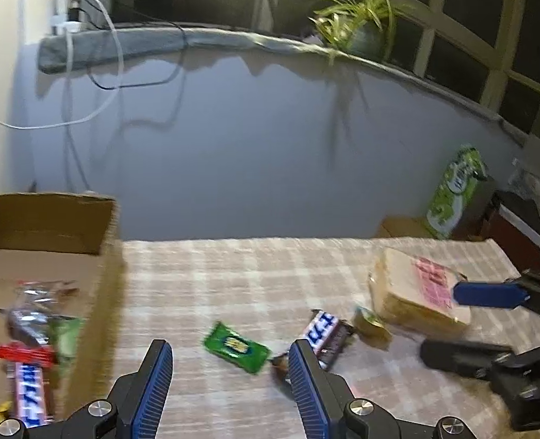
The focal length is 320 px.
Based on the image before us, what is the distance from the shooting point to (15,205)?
220 millimetres

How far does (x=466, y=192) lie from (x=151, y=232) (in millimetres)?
905

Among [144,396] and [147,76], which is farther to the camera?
[147,76]

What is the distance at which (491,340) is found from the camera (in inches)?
10.85

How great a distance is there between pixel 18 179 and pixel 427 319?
715 mm

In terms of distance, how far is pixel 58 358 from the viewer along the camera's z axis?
165 millimetres

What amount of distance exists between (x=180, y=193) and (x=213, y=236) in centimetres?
15.7

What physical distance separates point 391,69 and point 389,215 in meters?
0.456

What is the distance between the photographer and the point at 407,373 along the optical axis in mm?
229

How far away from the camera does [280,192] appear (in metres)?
0.808

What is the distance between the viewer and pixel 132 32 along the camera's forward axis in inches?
19.39

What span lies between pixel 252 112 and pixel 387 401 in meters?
0.608

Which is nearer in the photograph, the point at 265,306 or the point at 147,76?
the point at 265,306

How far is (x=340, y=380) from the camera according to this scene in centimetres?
8.8

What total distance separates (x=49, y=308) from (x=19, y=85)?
0.557 metres

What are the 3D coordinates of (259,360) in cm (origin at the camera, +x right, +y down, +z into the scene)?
(-0.6, 10.1, 21.3)

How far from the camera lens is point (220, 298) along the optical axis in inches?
10.10

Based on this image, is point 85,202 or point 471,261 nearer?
point 85,202

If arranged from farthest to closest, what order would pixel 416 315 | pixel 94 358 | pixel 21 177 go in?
pixel 21 177 → pixel 416 315 → pixel 94 358

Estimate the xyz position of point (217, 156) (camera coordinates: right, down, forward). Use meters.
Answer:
(-0.115, -0.144, 0.704)

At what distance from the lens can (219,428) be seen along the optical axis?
0.166 m

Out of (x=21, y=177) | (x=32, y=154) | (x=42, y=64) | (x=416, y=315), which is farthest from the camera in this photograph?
(x=32, y=154)

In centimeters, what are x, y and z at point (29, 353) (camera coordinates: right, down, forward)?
(-15.1, 8.0, 14.4)
